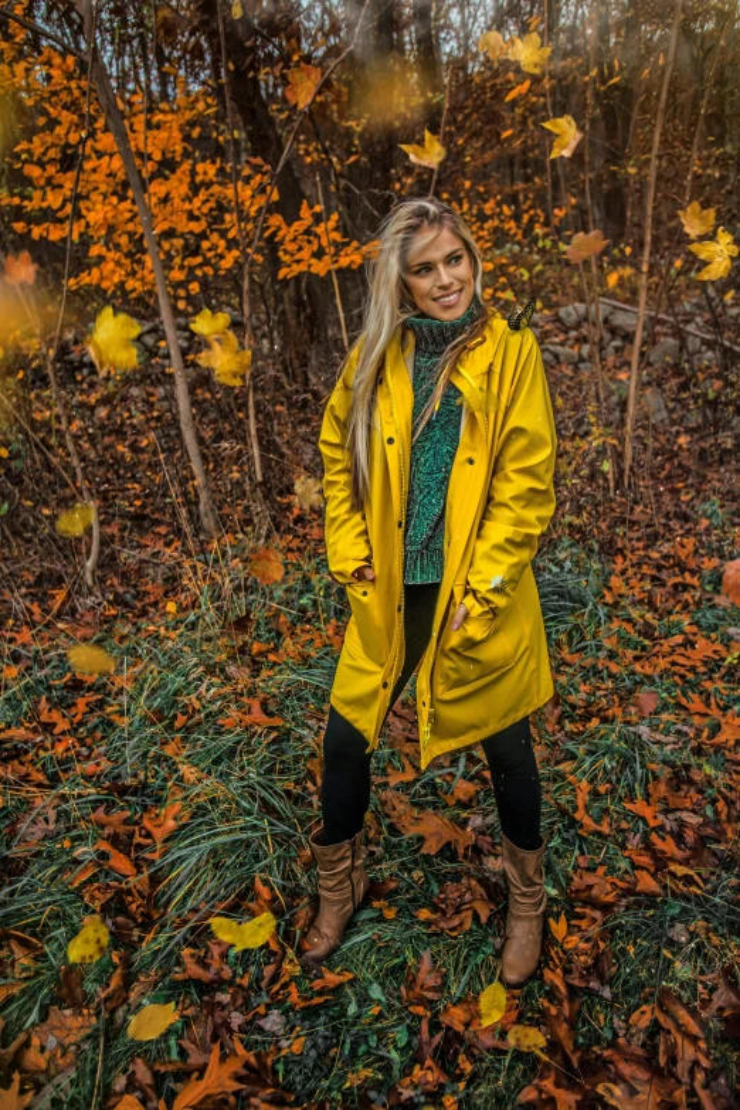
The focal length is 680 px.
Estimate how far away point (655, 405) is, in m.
5.812
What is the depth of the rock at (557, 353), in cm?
678.5
